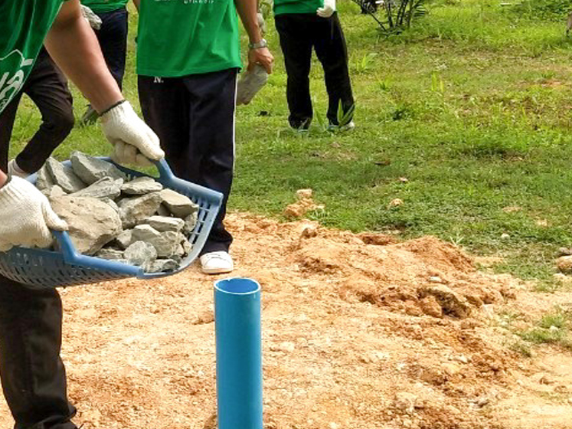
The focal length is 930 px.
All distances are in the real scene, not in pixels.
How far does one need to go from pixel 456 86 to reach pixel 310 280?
4629 mm

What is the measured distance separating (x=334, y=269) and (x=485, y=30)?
798cm

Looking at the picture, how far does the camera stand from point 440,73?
8.78 meters

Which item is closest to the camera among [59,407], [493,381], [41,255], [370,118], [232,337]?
[232,337]

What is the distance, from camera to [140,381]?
9.65 feet

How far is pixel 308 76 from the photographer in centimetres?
633

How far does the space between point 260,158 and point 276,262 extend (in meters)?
1.83

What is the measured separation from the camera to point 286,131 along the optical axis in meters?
6.50

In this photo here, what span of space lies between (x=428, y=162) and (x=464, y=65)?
3.83 metres

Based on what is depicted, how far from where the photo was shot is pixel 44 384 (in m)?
2.33

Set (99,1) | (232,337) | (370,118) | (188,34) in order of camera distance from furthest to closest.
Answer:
(370,118) → (99,1) → (188,34) → (232,337)

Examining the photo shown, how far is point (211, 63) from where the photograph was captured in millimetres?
3752

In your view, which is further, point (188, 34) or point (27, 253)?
point (188, 34)

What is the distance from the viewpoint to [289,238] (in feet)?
14.4

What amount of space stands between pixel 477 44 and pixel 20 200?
9354mm

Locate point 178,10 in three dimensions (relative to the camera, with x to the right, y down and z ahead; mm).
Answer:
(-434, -833, 3751)

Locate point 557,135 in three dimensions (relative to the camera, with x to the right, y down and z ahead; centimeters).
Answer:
(162, -50, 614)

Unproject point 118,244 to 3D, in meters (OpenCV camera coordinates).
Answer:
(-0.39, 0.07, 2.15)

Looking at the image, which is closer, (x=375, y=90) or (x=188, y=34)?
(x=188, y=34)

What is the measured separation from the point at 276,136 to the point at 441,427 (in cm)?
382

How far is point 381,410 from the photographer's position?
2.81 m

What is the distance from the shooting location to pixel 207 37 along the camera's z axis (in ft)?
12.3

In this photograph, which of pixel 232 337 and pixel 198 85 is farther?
pixel 198 85
